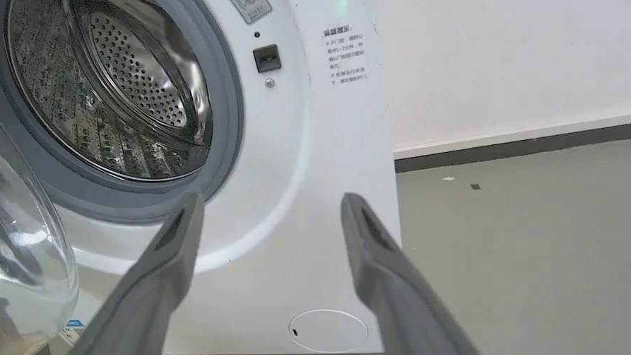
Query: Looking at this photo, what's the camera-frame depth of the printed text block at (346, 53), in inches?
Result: In this image, the depth of the printed text block at (346, 53) is roughly 11.4 in.
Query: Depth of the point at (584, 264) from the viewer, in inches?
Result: The point at (584, 264) has a depth from the camera of 25.0 in.
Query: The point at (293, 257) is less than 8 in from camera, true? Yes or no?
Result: no
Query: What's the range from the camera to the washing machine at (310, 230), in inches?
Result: The camera is separated from the washing machine at (310, 230) by 15.7 in.
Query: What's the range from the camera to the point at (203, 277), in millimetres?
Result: The point at (203, 277) is at a depth of 449 mm.
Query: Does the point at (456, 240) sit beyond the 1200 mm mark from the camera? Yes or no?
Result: no
